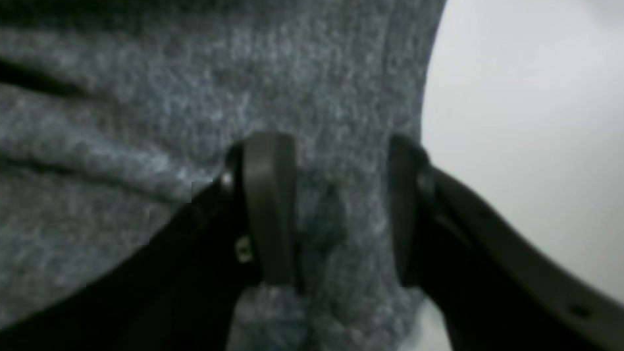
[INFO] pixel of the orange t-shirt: No orange t-shirt in this image
[INFO] camera-to-point (542, 174) distance (centimetres): 13.8
[INFO] camera depth of point (430, 86) (centimetres): 12.9
